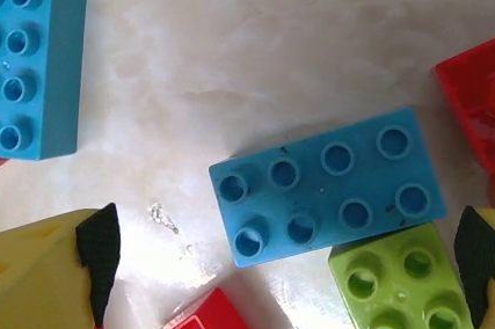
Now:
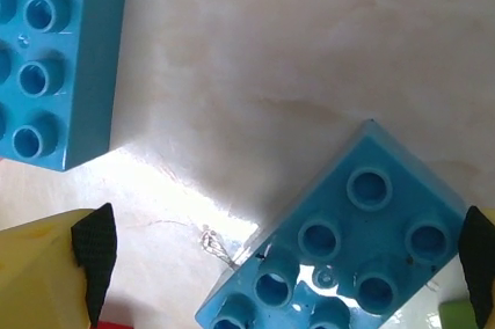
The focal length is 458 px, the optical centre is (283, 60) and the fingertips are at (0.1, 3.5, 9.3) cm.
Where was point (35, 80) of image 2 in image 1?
[14, 90]
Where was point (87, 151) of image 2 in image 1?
[58, 146]
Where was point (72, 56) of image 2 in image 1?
[42, 71]
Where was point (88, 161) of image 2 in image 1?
[60, 156]
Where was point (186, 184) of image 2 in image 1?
[135, 170]
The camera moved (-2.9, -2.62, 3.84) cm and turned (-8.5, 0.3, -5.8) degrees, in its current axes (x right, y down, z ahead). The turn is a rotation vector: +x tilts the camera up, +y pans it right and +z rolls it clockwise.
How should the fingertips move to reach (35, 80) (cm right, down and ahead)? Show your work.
Same point in image 1: (14, 90)
Lens distortion: small
With the camera's turn undone = (14, 90) rotated by (8.5, -0.3, 5.8) degrees = (11, -6)
Disparity in y = -6 − 80 = -86 px
Pixels from centre = -6 − 60 = -66 px
Depth = (focal length × move down − pixels from centre × move ahead) / disparity = (458 × (-2.62) − (-66) × 3.84) / (-86) = (-1199.96 − (-253.44)) / (-86) = -946.52 / (-86) = 11.0 cm
Right of the camera = (x − centre x) × depth / focal length = (35 − 283) × 11.0 / 458 = -6.0 cm
Down from the camera = (y − centre y) × depth / focal length = (80 − 60) × 11.0 / 458 = 0.5 cm
From the fingertips = (right, down, depth) − fingertips = (-6.0, 0.5, 11.0) − (0.1, 3.5, 9.3) = (-6.1, -3.0, 1.7) cm
Would closing now pinch that exact spot? no
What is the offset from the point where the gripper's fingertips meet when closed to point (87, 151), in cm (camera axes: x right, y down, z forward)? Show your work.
Same point in image 1: (58, 146)
Lens distortion: small
With the camera's turn undone = (58, 146) rotated by (8.5, -0.3, 5.8) degrees = (54, 54)
Disparity in y = 54 − 151 = -97 px
Pixels from centre = 54 − 60 = -6 px
Depth = (focal length × move down − pixels from centre × move ahead) / disparity = (458 × (-2.62) − (-6) × 3.84) / (-97) = (-1199.96 − (-23.04)) / (-97) = -1176.92 / (-97) = 12.1 cm
Right of the camera = (x − centre x) × depth / focal length = (87 − 283) × 12.1 / 458 = -5.2 cm
Down from the camera = (y − centre y) × depth / focal length = (151 − 60) × 12.1 / 458 = 2.4 cm
From the fingertips = (right, down, depth) − fingertips = (-5.2, 2.4, 12.1) − (0.1, 3.5, 9.3) = (-5.3, -1.1, 2.8) cm
Would closing now pinch that exact spot? no
